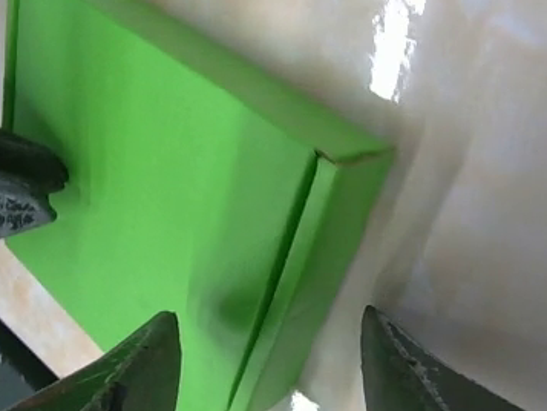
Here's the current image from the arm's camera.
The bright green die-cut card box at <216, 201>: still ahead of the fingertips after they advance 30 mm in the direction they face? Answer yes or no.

no

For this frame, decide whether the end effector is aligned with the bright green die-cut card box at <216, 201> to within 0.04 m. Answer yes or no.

yes

